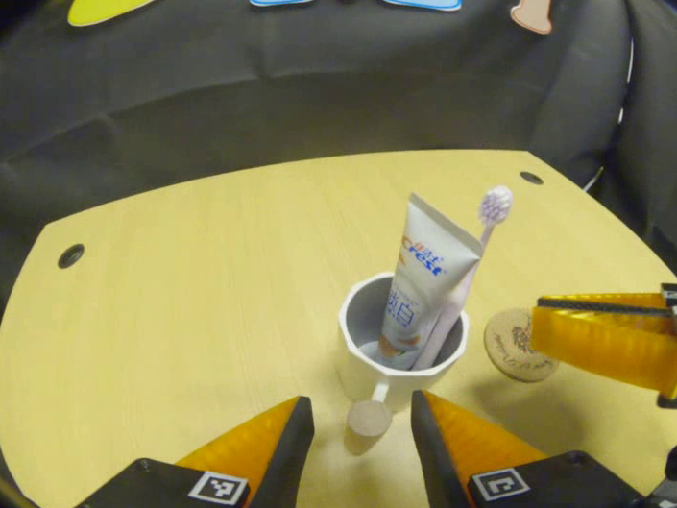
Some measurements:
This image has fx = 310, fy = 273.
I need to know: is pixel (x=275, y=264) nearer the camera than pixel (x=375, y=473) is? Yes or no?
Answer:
No
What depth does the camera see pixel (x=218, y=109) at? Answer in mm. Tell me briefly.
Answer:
463 mm from the camera.
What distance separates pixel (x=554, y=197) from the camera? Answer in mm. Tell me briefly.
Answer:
526 mm from the camera.
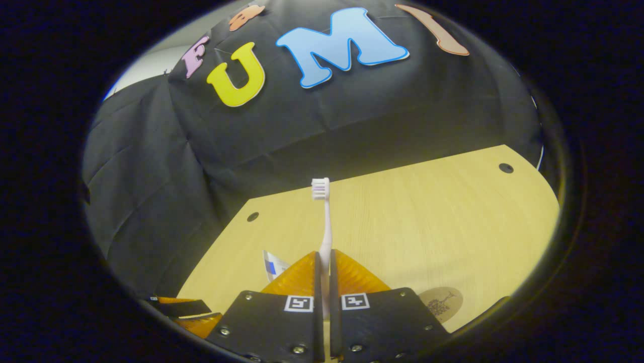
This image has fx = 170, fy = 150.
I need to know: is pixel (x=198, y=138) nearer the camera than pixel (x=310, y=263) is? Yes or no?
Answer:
No
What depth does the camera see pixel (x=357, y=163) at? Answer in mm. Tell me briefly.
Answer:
556 mm from the camera.
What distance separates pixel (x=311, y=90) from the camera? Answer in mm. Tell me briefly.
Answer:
443 mm from the camera.
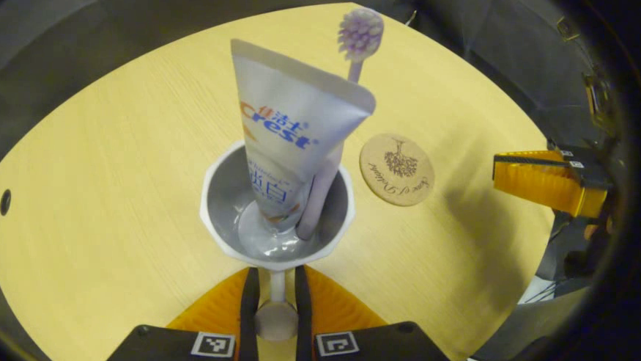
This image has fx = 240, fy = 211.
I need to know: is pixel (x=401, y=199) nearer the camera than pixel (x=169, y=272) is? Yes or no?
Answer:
No
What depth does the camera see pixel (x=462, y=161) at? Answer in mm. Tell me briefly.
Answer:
283 mm from the camera.
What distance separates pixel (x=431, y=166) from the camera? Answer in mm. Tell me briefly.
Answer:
266 mm from the camera.
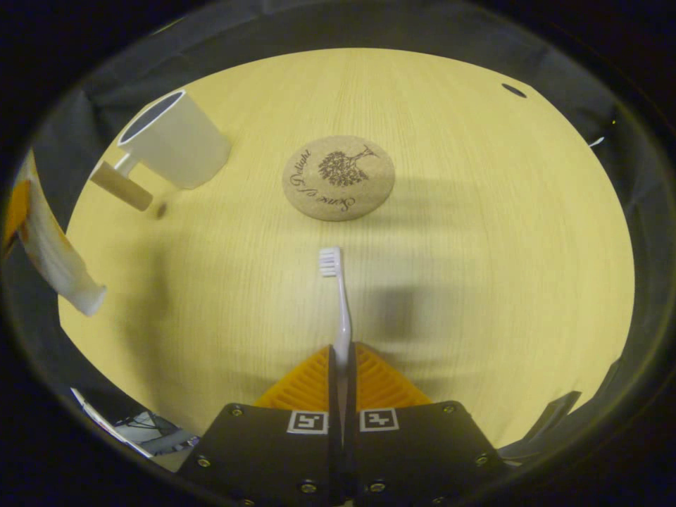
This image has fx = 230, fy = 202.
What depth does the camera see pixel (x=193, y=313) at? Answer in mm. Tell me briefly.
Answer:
171 mm from the camera.
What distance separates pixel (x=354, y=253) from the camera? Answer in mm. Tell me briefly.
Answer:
170 mm from the camera.
